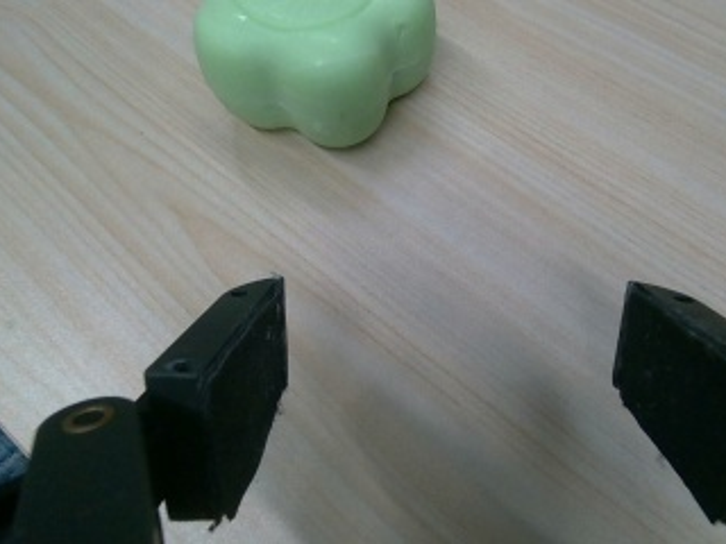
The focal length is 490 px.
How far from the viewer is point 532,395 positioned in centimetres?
12.0

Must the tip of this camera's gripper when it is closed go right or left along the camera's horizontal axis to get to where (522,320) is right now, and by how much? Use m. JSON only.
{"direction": "right", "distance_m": 0.024}

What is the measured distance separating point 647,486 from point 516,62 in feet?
0.425

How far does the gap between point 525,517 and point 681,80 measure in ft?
0.464

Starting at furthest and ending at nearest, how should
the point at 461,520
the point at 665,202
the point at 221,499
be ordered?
the point at 665,202, the point at 461,520, the point at 221,499

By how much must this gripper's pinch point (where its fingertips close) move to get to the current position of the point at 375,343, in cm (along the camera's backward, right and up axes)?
(-1.7, -1.5, -1.2)

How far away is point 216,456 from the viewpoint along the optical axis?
68 millimetres

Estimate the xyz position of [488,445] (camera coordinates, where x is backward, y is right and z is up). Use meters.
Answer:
(-0.117, 0.031, -0.042)

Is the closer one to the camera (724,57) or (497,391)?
(497,391)

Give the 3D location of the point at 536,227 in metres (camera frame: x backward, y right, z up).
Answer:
(-0.136, 0.049, 0.013)

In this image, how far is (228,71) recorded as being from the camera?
0.127 m

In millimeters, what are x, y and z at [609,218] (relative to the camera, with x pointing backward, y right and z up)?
(-135, 70, 15)

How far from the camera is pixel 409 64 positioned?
13.6 cm

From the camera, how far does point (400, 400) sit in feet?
0.403

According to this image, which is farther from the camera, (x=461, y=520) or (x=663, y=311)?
(x=461, y=520)

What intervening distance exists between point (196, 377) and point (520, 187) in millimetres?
109

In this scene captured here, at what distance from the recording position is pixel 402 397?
0.404 ft

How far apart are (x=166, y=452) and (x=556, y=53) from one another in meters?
0.160

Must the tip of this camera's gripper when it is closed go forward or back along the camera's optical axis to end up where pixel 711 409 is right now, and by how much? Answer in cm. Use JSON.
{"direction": "back", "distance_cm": 4.4}

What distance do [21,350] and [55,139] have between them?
6.7cm

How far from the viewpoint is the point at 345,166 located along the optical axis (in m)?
0.148

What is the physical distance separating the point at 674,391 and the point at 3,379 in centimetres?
15.4

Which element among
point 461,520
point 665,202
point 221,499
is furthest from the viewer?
point 665,202

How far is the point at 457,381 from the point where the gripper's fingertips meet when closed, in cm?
2.5

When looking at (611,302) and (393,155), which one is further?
(393,155)

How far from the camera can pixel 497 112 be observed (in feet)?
0.496

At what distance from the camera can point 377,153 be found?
14.9cm
